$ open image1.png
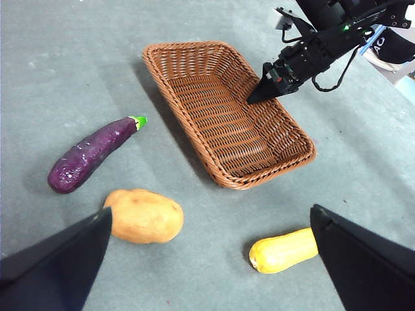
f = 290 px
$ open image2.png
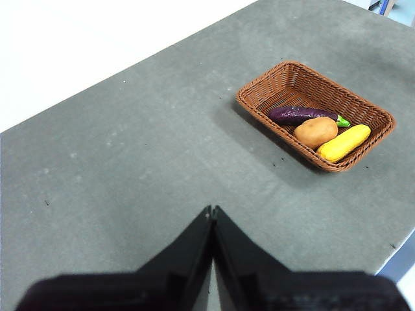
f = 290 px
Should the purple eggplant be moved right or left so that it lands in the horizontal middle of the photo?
left
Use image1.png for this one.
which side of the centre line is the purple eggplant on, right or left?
left
